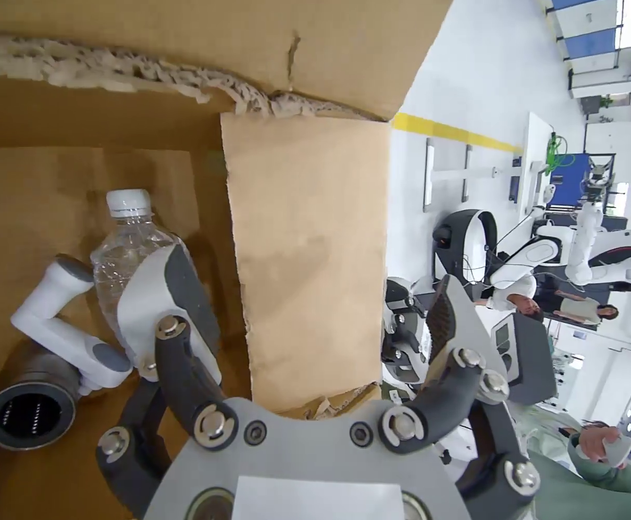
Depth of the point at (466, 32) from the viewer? Roughly 1.82 metres.
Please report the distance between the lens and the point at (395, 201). It's about 1.57 metres away.
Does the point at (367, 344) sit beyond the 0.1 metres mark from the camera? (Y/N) Y
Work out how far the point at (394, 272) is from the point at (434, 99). Straight line: 1.20 metres.
